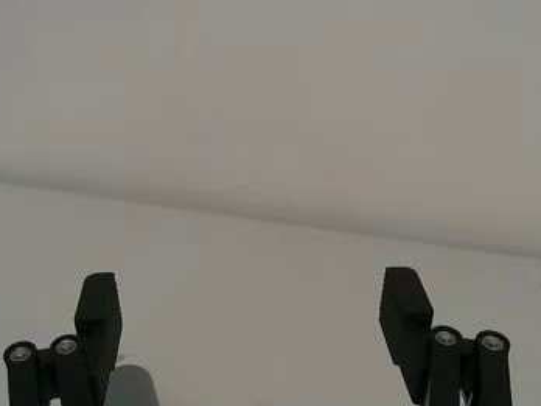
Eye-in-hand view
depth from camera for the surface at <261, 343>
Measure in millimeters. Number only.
334

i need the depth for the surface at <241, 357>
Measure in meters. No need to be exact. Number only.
0.32

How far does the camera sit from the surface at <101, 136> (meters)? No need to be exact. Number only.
0.46

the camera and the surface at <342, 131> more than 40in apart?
no

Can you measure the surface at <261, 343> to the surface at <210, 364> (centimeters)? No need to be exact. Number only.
3

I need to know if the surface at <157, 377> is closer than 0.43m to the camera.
yes

